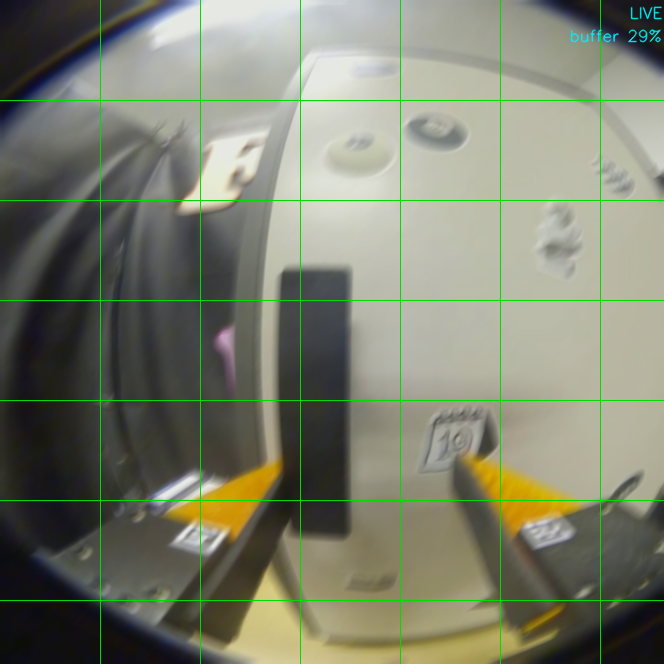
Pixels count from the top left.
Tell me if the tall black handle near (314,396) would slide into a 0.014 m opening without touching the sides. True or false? False
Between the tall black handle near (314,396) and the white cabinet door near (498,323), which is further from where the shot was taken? The white cabinet door
